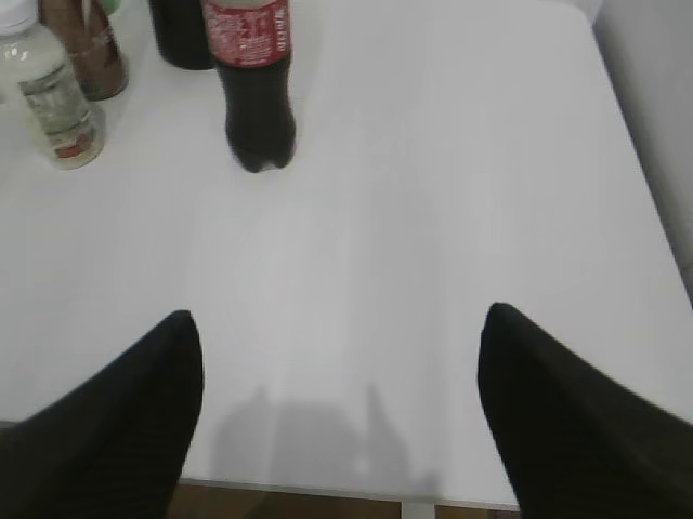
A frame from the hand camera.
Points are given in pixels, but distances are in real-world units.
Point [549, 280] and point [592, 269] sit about 3.8 cm from each other.
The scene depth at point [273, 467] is 33.9 cm.
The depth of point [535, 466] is 9.3 cm.
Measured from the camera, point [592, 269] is 42.5 cm away.
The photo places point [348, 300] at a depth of 40.4 cm.
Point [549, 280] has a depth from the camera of 41.9 cm.
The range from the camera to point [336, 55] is 56.8 cm.
